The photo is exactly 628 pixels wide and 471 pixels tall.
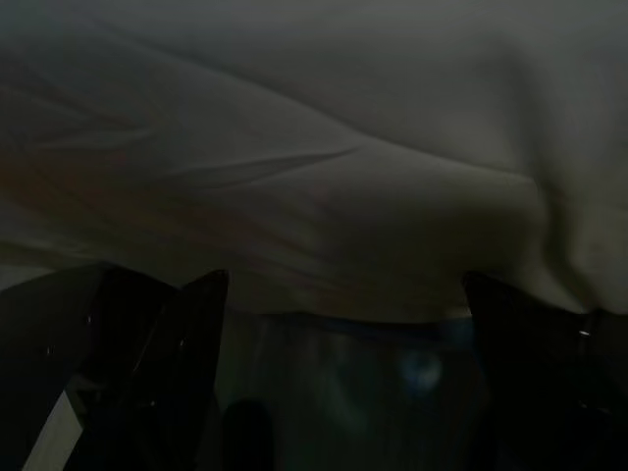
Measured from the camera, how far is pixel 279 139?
85 millimetres

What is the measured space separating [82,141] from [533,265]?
123 millimetres

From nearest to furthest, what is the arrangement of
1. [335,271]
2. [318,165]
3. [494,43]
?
1. [494,43]
2. [318,165]
3. [335,271]

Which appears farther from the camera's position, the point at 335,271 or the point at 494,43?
the point at 335,271

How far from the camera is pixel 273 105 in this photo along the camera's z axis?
79mm

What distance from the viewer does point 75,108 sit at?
9.7cm

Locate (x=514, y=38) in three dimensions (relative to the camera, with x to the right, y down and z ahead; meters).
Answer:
(0.032, -0.030, 0.063)

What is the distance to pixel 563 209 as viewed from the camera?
0.08 m

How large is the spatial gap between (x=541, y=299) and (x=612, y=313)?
0.058 feet

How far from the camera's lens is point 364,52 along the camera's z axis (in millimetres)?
68

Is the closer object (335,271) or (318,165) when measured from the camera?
(318,165)

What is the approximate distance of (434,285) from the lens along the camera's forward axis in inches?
4.75

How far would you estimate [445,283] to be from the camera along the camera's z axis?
118 mm

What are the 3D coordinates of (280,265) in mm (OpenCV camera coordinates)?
(-12, 13, 144)

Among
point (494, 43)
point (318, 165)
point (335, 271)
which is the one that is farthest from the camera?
point (335, 271)

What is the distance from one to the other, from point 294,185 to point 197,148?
2.5cm

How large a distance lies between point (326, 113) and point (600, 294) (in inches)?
3.32

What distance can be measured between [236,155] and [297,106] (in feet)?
0.07

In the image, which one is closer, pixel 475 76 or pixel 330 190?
pixel 475 76

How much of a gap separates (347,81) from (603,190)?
0.179 ft

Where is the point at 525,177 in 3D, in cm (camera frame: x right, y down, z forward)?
(4.3, -1.1, 7.9)

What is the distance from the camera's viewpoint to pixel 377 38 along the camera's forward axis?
0.216ft

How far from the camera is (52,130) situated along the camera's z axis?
4.19 inches
